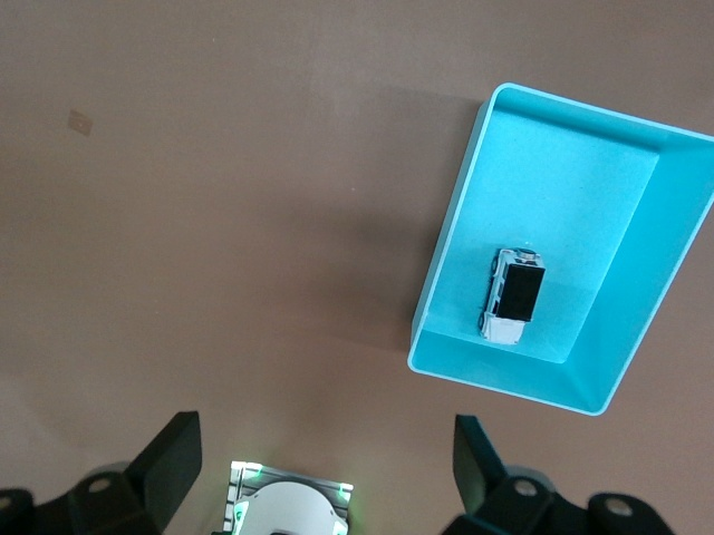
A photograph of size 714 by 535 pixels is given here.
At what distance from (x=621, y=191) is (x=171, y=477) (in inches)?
22.33

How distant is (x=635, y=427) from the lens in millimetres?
618

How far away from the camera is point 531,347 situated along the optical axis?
1.926 ft

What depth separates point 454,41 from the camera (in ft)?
1.591

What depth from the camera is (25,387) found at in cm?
66.8

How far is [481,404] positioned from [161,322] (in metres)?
0.476

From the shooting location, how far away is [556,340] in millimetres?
582

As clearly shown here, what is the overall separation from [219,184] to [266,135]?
0.088m

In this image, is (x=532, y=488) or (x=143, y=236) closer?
(x=532, y=488)

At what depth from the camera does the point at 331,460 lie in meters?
0.671

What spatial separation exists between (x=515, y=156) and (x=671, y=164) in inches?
6.60

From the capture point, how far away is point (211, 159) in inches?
21.38

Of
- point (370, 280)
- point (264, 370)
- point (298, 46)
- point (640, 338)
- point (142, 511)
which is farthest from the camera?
point (264, 370)

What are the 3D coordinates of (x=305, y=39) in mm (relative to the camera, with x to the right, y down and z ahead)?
(-63, -265, 494)

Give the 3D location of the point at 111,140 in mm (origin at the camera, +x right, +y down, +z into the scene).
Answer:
(-316, -163, 544)

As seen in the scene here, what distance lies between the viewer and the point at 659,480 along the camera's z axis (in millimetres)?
643

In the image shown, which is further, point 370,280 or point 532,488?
point 370,280

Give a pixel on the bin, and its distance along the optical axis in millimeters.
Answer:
(536, 379), 534 millimeters
